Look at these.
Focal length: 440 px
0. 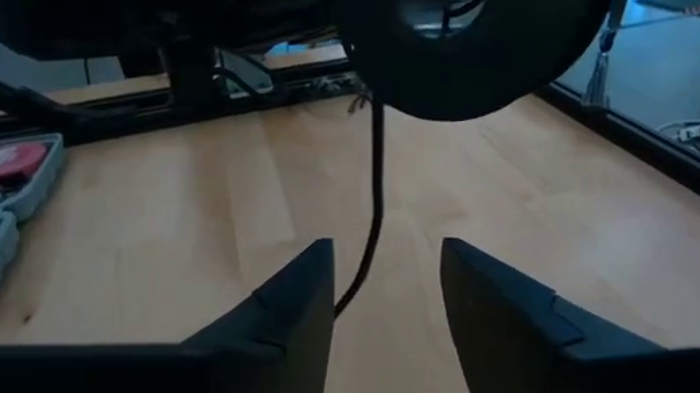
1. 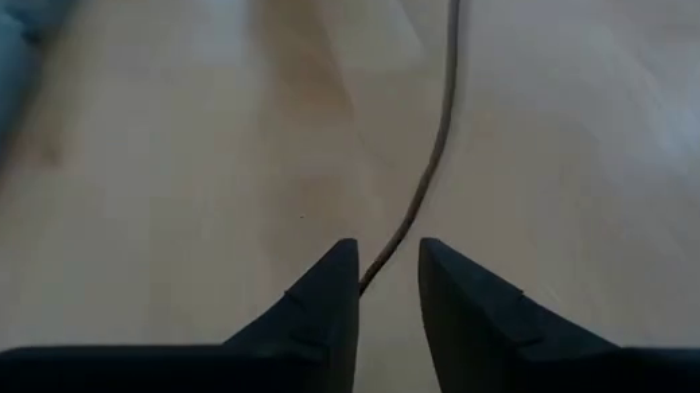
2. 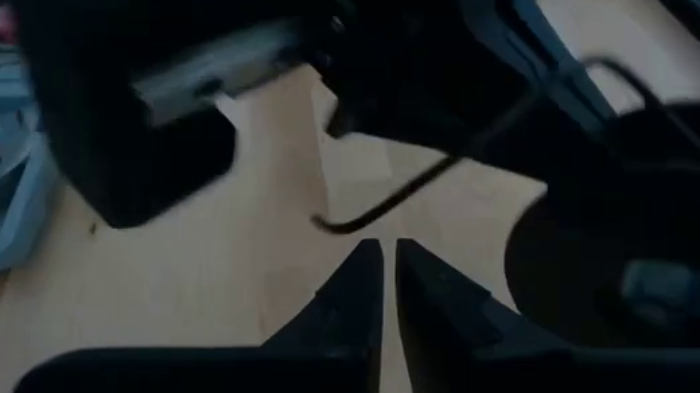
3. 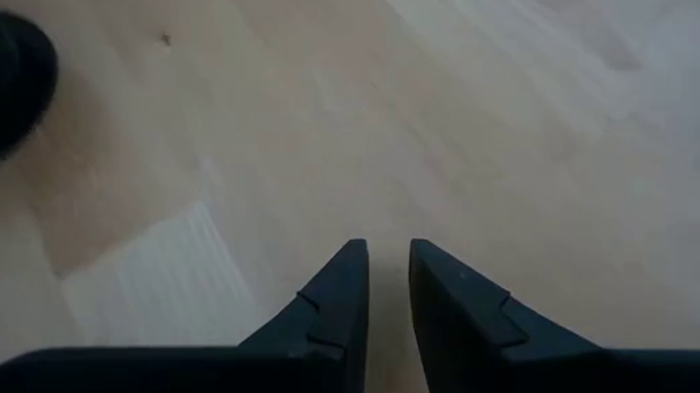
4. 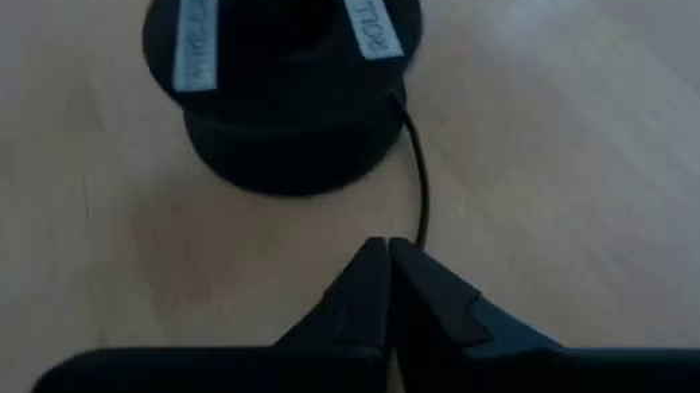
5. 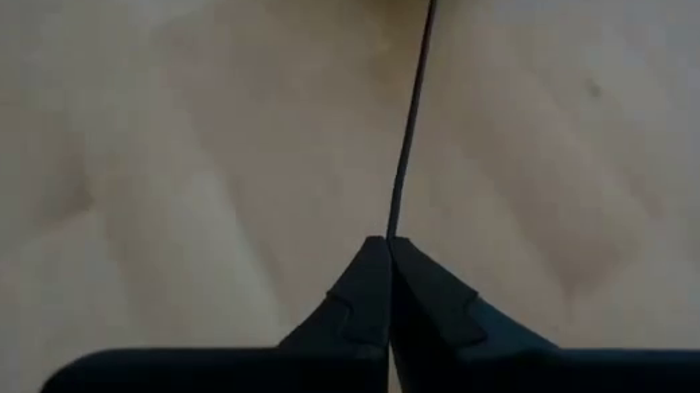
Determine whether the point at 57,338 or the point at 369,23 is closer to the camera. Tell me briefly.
The point at 57,338 is closer to the camera.
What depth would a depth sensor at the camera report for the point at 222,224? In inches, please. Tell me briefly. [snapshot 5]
About 6.1 inches from the camera.
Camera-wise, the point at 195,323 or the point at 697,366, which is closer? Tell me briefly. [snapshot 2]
The point at 697,366 is nearer the lens.
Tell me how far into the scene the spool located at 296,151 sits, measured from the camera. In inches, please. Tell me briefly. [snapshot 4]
4.6 inches from the camera.
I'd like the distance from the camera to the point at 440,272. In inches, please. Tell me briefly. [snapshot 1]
Looks like 3.4 inches.
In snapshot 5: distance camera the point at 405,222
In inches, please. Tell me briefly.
Close to 6.1 inches.
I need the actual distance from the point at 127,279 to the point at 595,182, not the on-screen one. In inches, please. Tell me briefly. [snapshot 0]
About 14.2 inches, straight-line.
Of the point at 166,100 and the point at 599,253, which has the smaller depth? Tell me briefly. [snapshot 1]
I'd say the point at 599,253.
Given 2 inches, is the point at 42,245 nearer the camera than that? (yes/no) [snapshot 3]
no
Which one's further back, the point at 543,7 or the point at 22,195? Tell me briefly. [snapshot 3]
The point at 543,7.
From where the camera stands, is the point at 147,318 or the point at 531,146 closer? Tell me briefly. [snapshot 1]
The point at 147,318 is in front.
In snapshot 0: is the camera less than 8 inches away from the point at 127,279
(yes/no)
no
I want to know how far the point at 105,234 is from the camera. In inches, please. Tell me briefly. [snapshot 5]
Looks like 6.1 inches.
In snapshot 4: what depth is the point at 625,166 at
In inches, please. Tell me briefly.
4.9 inches, roughly.
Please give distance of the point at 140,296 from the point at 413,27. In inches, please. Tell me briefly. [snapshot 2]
Roughly 7.8 inches in a straight line.
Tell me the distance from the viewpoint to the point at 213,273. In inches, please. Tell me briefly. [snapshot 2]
9.2 inches.
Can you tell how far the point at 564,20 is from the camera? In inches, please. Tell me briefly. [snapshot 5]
It's 7.0 inches away.
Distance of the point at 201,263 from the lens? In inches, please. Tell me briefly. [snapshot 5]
It's 6.0 inches away.
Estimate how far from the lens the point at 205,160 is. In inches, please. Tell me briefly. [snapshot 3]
It's 5.2 inches away.
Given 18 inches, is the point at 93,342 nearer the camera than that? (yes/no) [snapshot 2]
yes
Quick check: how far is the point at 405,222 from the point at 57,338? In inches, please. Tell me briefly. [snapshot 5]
4.8 inches or so.
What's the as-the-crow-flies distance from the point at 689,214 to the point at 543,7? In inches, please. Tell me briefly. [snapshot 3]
Roughly 3.3 inches.
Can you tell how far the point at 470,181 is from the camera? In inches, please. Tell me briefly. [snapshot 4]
It's 4.9 inches away.
